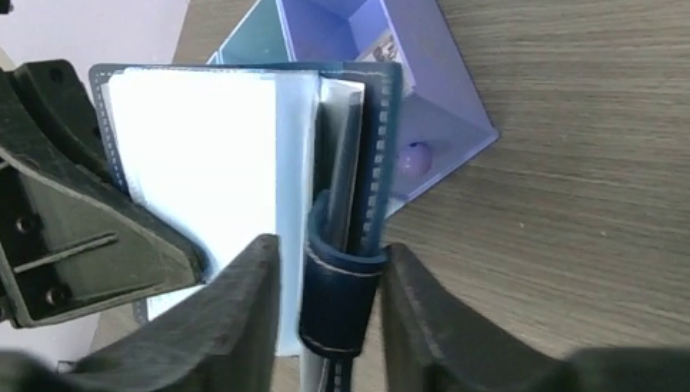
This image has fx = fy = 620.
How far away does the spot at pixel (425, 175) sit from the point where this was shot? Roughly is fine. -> 0.36 meters.
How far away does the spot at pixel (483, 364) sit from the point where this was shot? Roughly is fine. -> 0.08 meters.
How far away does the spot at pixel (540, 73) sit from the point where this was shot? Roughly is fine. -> 0.33 meters.
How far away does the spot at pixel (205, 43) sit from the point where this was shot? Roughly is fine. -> 0.66 meters.
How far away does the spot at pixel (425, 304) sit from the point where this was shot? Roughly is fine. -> 0.10 meters.
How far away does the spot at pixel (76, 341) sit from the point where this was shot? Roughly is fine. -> 0.79 meters.
